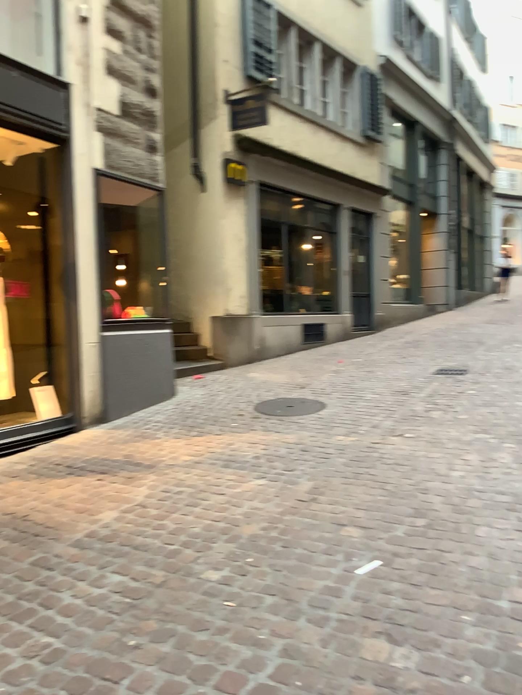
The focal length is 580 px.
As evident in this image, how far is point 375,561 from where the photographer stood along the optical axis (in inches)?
100

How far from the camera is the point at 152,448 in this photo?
4.51 m

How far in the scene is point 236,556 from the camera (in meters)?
2.69

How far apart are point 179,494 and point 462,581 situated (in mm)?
1768

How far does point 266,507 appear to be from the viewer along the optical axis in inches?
127

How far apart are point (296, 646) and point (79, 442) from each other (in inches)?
126

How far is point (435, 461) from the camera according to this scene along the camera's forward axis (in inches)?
147

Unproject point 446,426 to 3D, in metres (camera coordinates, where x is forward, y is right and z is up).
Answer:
(4.51, 1.46, -0.68)

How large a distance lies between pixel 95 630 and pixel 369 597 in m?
1.07

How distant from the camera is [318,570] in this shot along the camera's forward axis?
8.25ft

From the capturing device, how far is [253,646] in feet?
6.68

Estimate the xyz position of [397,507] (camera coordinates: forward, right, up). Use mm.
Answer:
(3092, 736, -902)

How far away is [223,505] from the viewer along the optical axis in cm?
331

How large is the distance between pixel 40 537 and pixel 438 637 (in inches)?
80.9

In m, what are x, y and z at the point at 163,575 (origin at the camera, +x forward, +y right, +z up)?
(2.56, -0.43, -1.05)

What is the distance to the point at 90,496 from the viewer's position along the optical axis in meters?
3.55
